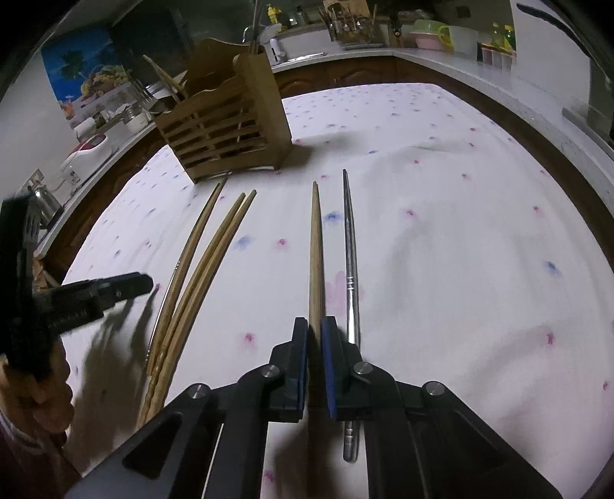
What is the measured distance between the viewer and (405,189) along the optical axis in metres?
0.18

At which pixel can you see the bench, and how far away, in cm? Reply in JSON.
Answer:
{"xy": [461, 237], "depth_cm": 13.7}

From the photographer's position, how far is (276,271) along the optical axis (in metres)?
0.16

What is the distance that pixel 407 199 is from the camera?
0.17 metres

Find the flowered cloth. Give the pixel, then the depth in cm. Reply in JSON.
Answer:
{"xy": [441, 184], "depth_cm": 17.2}

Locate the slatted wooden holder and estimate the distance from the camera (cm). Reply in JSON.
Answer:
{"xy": [230, 130], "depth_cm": 21.8}

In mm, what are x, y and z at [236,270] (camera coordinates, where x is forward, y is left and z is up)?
(171, 57, -5)

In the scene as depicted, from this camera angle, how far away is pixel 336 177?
0.686ft

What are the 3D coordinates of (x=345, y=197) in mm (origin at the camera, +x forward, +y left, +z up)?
(189, -28, 54)

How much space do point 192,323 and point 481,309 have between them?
0.19 meters

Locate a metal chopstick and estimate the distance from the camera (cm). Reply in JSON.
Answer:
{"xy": [350, 260], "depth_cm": 15.0}

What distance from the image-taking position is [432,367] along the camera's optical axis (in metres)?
0.10

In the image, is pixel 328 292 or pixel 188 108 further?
pixel 188 108

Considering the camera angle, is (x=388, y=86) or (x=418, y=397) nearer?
(x=418, y=397)

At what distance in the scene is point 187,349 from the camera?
5.50 inches

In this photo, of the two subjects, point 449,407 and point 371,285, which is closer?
point 449,407

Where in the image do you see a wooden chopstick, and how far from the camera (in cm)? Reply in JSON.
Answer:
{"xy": [316, 245], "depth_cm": 16.5}

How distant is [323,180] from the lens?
0.693 ft

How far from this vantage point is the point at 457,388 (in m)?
0.09

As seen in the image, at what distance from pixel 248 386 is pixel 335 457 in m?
0.06

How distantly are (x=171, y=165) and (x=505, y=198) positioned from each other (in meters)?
0.54

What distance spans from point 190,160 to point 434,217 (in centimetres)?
29.0
